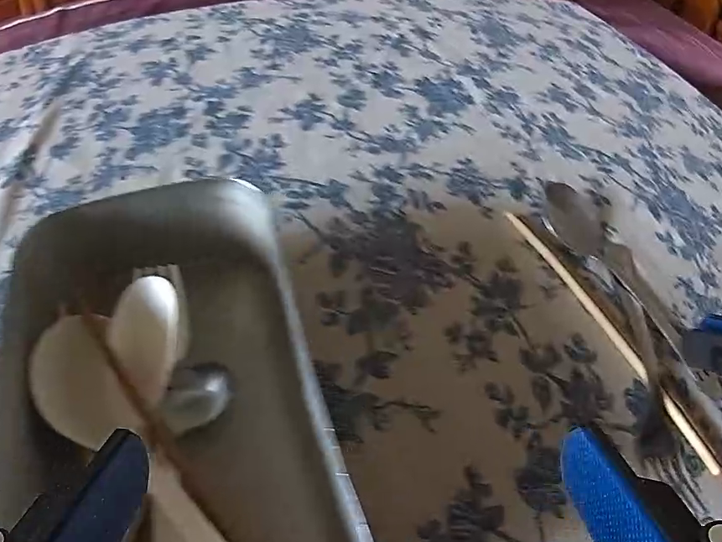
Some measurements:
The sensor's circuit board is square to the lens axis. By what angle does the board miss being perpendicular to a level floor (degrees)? Roughly 48°
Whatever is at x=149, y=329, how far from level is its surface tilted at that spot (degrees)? Roughly 32°
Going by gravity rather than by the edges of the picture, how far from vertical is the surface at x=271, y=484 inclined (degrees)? Roughly 89°
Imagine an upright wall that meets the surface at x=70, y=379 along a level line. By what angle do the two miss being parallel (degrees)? Roughly 65°
